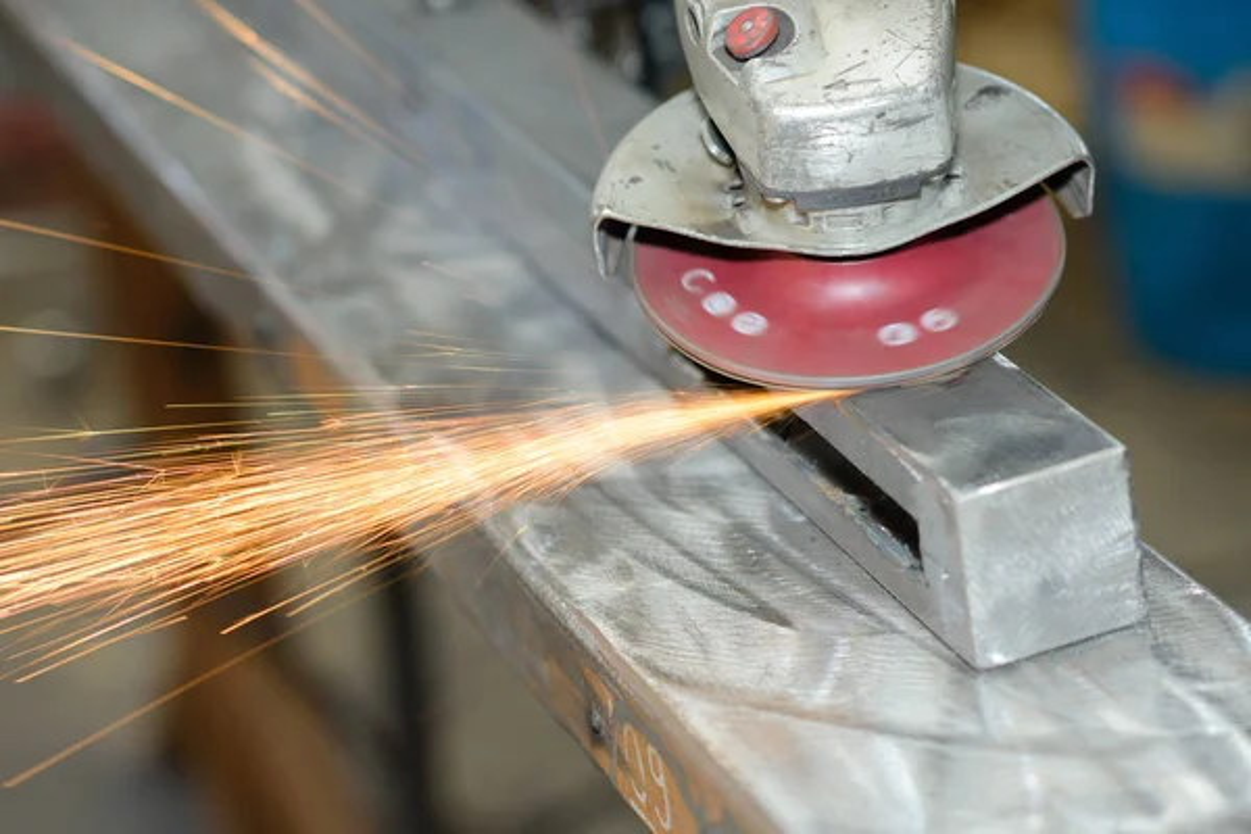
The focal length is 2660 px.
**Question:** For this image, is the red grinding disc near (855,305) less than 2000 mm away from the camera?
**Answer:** yes

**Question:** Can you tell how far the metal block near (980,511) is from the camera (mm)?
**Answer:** around 715 mm

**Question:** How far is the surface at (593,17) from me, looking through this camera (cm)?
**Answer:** around 115.1 cm

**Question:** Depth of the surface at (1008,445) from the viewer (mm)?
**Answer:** around 730 mm

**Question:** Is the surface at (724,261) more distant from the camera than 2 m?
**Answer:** no

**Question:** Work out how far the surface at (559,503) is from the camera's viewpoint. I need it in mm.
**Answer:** around 819 mm

